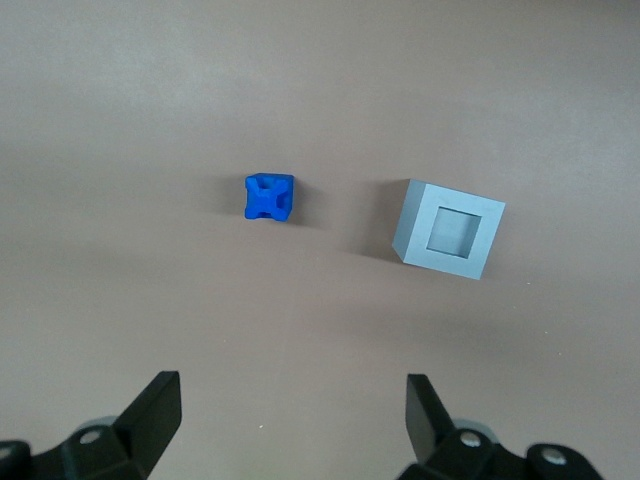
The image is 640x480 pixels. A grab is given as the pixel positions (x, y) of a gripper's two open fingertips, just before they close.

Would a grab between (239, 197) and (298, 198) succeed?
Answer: Yes

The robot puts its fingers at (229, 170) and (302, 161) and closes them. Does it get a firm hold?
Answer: No

